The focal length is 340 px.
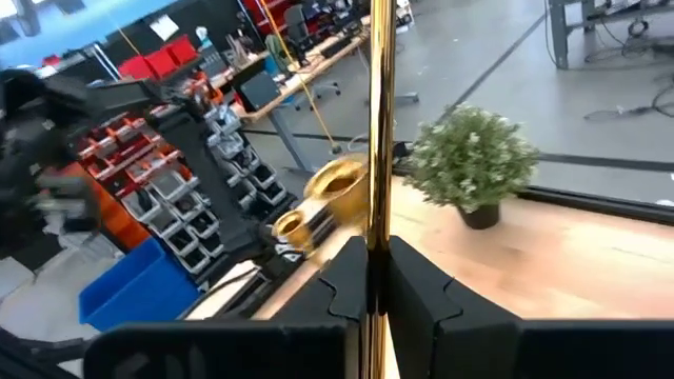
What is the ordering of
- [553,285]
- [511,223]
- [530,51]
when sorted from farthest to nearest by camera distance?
[530,51]
[511,223]
[553,285]

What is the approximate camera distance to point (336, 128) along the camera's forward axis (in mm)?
3626

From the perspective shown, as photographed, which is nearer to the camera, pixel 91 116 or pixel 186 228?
pixel 91 116

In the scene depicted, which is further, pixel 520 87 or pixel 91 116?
pixel 520 87

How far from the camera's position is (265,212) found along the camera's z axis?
2.566 m

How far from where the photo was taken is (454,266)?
57.7 centimetres

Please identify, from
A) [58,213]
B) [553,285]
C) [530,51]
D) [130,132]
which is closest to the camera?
[58,213]

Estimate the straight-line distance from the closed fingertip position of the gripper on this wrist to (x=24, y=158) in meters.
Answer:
0.350

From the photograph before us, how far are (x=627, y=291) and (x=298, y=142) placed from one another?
352.3 centimetres

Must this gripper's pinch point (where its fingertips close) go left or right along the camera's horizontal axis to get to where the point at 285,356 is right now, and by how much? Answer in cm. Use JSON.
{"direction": "left", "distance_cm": 1.6}

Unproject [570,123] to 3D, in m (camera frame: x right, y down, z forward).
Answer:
(1.445, -0.423, 2.093)

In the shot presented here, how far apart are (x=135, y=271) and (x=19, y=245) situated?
2.346 metres

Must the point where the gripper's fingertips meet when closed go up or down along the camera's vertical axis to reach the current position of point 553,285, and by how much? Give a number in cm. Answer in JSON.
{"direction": "down", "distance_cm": 11.6}

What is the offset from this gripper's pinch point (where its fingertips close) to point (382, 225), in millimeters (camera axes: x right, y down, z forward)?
(2, -9, -16)

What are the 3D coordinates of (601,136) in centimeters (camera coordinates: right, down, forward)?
(149.5, -31.3, 190.3)

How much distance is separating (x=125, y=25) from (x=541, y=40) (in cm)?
468.8

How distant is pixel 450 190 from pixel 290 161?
288.2 centimetres

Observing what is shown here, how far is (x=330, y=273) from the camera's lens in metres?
0.077

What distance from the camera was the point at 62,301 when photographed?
10.124 ft

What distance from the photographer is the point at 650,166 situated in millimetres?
1615

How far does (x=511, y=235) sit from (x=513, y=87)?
2574 millimetres

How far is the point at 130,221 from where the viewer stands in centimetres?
238.3

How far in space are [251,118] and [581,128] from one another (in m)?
2.098

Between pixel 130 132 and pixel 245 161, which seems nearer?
pixel 130 132

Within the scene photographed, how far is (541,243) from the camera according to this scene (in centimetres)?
53.8

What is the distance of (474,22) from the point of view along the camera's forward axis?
14.203 feet

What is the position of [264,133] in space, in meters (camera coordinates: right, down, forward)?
(-0.943, -0.748, 4.353)
